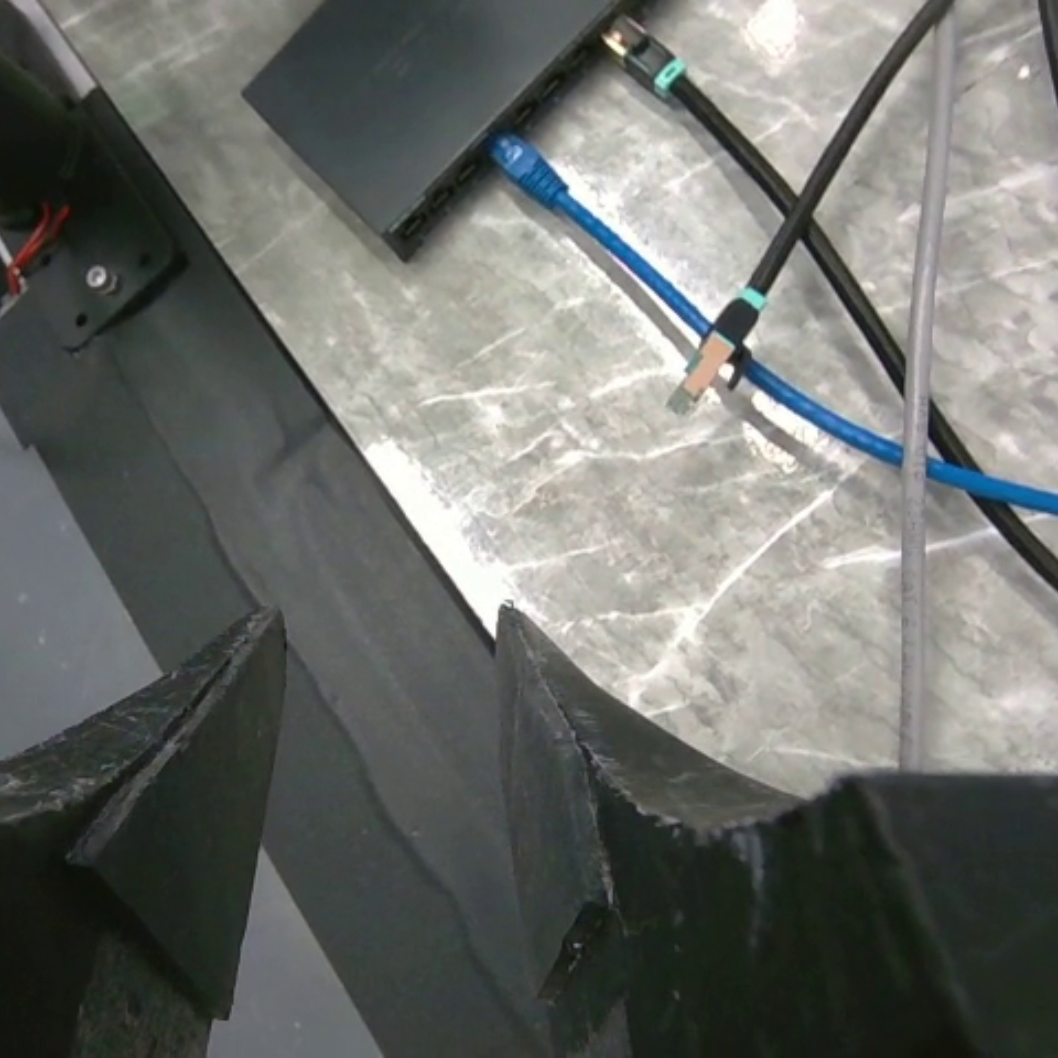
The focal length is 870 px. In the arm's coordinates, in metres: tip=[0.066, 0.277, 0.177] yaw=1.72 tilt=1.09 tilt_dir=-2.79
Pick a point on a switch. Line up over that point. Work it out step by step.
Switch: pixel (422, 89)
Spot straight below the gripper: (579, 655)
Offset right in the image ≈ -0.048 m
Offset up in the image ≈ 0.213 m
Image right, in the arm's axes = (cos(yaw), sin(yaw)) = (cos(1.72), sin(1.72)) = (-0.149, 0.989)
Image up, in the arm's axes = (-sin(yaw), cos(yaw)) = (-0.989, -0.149)
Move = offset right × image right + offset up × image up = -0.048 × (-0.149, 0.989) + 0.213 × (-0.989, -0.149) = (-0.204, -0.079) m
Goal = tip + move = (0.066, 0.277) + (-0.204, -0.079) = (-0.138, 0.198) m
Distance to move = √((-0.204)² + (-0.079)²) = 0.219 m
Lined up to begin with (within 0.02 m)? 0.219 ≥ 0.02, so no
